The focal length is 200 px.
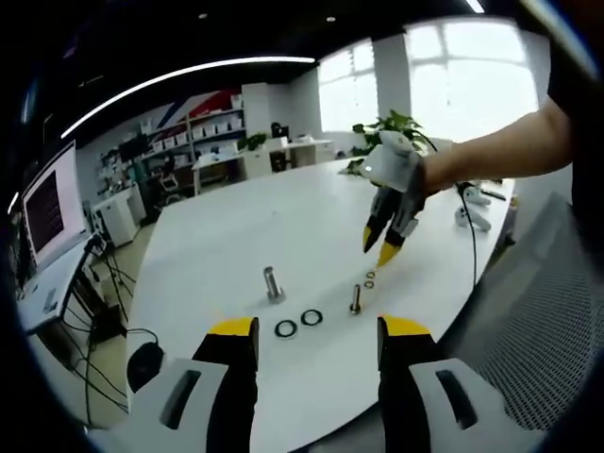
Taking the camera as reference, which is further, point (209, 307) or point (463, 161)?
point (209, 307)

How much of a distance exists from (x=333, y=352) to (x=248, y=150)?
345.5 centimetres

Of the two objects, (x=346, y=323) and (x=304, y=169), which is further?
(x=304, y=169)

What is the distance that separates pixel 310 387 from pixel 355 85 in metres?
3.94

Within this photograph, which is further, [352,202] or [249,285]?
[352,202]

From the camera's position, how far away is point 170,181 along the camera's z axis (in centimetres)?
349.7

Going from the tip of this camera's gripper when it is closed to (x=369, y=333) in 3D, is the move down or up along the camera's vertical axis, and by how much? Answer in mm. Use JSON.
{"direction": "down", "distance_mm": 106}

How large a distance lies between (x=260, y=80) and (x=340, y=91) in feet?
8.89

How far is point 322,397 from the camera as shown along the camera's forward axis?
7.19 inches

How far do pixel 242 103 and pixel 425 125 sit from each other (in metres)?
4.46

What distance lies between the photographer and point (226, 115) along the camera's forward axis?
4.21 meters

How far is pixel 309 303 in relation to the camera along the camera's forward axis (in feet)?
1.08

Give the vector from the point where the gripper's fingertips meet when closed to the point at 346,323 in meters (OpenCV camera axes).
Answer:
(0.052, 0.095, 0.161)

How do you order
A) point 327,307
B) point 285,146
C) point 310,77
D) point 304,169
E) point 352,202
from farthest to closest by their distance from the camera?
point 310,77 → point 285,146 → point 304,169 → point 352,202 → point 327,307

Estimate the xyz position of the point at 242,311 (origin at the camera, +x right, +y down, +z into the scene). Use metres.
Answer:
(-0.130, 0.145, 0.316)

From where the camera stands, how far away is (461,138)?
1.75 m

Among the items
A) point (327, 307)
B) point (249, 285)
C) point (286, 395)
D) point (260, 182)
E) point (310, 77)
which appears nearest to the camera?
point (286, 395)

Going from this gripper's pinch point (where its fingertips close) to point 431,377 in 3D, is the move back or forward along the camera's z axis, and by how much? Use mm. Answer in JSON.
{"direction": "back", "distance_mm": 78}

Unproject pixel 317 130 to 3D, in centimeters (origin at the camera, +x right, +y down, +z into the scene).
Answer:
(5.3, -235.0, 432.6)

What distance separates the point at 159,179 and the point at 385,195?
4.70m

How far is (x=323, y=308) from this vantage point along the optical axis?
1.040ft

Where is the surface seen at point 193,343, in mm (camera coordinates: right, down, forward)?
(-203, 191, 248)

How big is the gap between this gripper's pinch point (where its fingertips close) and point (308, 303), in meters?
0.22

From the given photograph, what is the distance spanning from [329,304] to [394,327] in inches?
9.79

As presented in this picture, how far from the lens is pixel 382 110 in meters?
2.59

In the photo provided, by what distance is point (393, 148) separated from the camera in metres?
0.22

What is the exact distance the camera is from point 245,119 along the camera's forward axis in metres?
4.46
